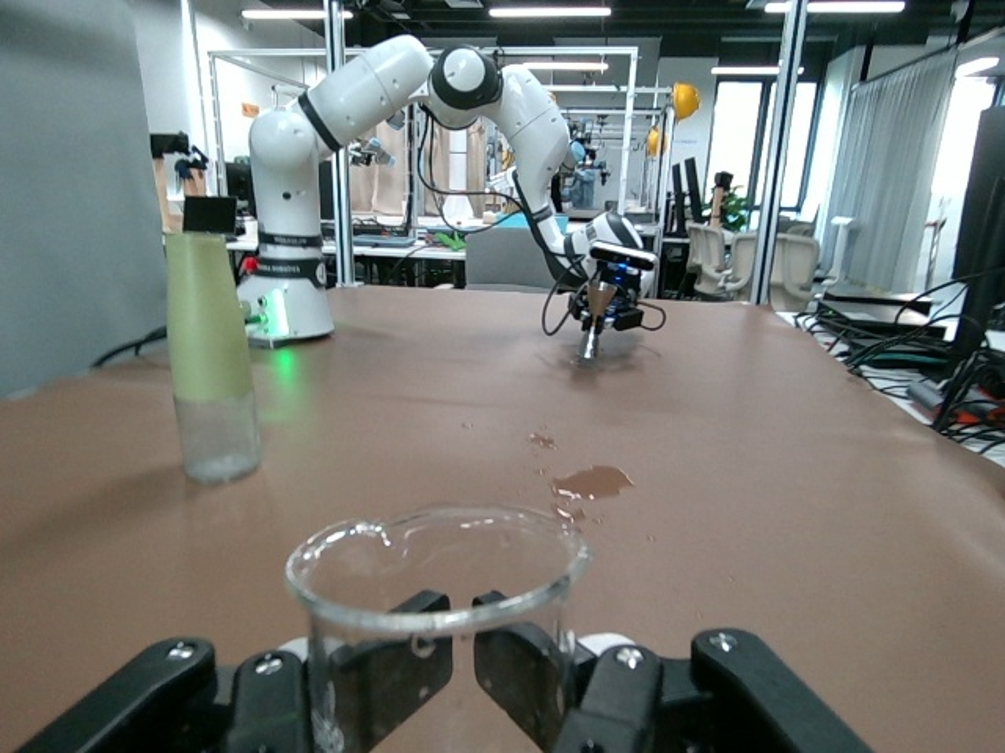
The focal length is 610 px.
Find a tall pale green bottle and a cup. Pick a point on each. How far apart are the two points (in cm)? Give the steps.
Tall pale green bottle: at (208, 341), depth: about 55.2 cm
Cup: at (442, 647), depth: about 9.8 cm
Difference in the image plane: about 27.3 cm
Depth difference = 55.2 - 9.8 = 45.4 cm
Total distance = sqrt(difference in the image plane^2 + depth difference^2) = sqrt(27.3^2 + 45.4^2) = 53.0 cm
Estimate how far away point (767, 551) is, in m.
0.50
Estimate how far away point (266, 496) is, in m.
0.57
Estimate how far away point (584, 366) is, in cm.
103.2
